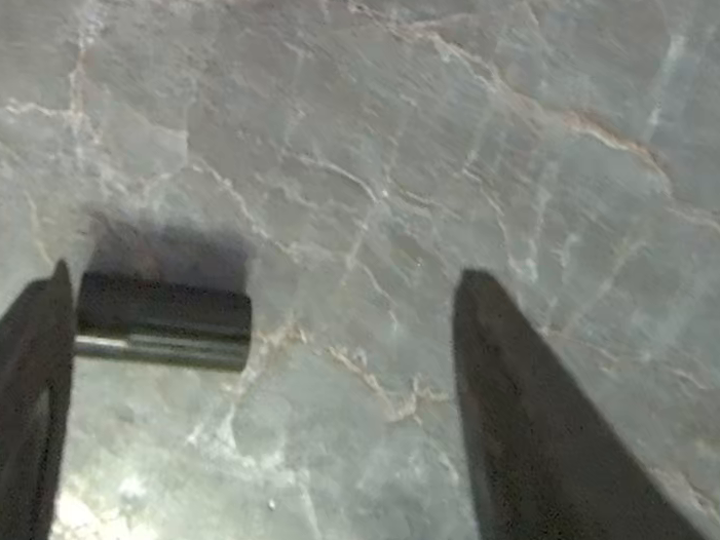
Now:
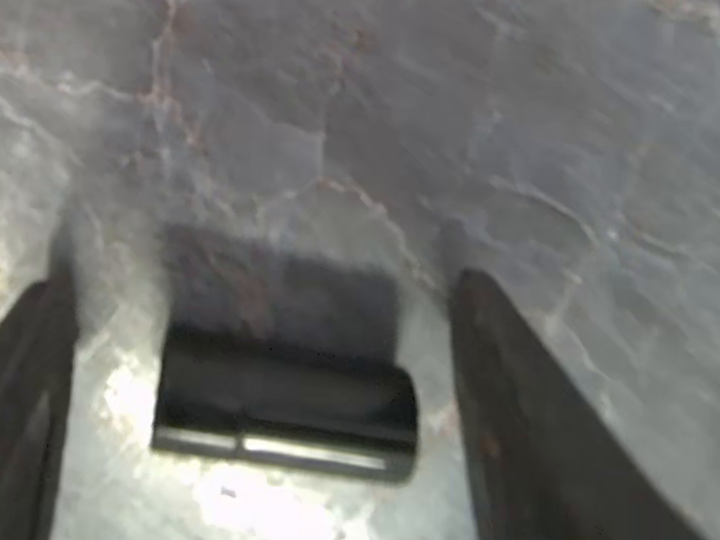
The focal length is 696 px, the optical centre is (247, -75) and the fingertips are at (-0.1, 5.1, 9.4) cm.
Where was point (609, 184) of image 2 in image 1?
[380, 157]
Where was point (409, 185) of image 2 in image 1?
[246, 165]
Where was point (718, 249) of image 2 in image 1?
[457, 200]
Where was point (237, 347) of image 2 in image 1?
[132, 289]
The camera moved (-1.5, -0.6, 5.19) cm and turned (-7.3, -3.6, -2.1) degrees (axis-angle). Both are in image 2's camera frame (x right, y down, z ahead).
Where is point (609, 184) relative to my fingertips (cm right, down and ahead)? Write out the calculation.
Same point in image 1: (380, 157)
Lens distortion: small
Without the rotation = (380, 157) rotated by (7.3, 3.6, 2.1) degrees = (414, 70)
Shift in x = 414 - 609 = -195 px
Pixels from centre = 414 - 247 = 167 px
Depth = (focal length × move right - pixels from centre × move ahead) / shift = (696 × (-1.5) - 167 × 5.19) / (-195) = (-1044 - 866.73) / (-195) = -1910.73 / (-195) = 9.8 cm
Right of the camera ≈ 5.1 cm
Down from the camera ≈ 3.4 cm
From the fingertips = (right, down, depth) - fingertips = (5.1, 3.4, 9.8) - (-0.1, 5.1, 9.4) = (5.2, -1.7, 0.4) cm
Is that point where the fingertips would close? no
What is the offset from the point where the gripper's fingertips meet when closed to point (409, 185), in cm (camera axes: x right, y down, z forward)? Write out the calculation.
Same point in image 1: (246, 165)
Lens distortion: small
Without the rotation = (246, 165) rotated by (7.3, 3.6, 2.1) degrees = (282, 70)
Shift in x = 282 - 409 = -127 px
Pixels from centre = 282 - 247 = 35 px
Depth = (focal length × move right - pixels from centre × move ahead) / shift = (696 × (-1.5) - 35 × 5.19) / (-127) = (-1044 - 181.65) / (-127) = -1225.65 / (-127) = 9.7 cm
Right of the camera ≈ 2.2 cm
Down from the camera ≈ 3.4 cm
From the fingertips = (right, down, depth) - fingertips = (2.2, 3.4, 9.7) - (-0.1, 5.1, 9.4) = (2.3, -1.7, 0.3) cm
Is that point where the fingertips would close? maybe
